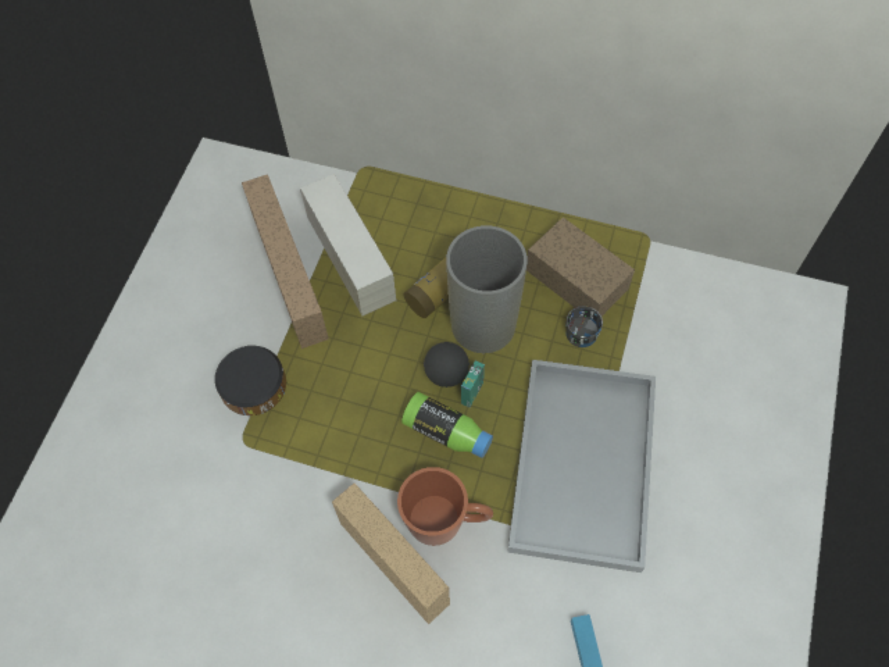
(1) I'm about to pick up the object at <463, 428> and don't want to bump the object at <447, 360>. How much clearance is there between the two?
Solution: 2.0 cm
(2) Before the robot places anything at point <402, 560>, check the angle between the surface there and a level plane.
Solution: 0°
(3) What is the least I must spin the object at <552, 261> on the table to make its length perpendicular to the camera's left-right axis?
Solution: 45°
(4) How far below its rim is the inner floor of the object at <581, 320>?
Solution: 2.5 cm
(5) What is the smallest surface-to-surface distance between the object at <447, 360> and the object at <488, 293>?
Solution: 1.5 cm
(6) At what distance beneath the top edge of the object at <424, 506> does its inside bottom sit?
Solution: 6.8 cm
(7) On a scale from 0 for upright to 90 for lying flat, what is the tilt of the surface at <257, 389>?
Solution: 90°
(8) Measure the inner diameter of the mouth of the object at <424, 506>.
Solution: 7.0 cm
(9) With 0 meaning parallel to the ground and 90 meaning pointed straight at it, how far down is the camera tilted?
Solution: 62°
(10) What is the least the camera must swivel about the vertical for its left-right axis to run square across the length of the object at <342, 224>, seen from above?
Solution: 26°
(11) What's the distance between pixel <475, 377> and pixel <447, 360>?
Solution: 4.0 cm
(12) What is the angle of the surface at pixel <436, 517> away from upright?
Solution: 90°
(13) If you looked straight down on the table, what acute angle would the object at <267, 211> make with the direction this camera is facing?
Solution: 20°
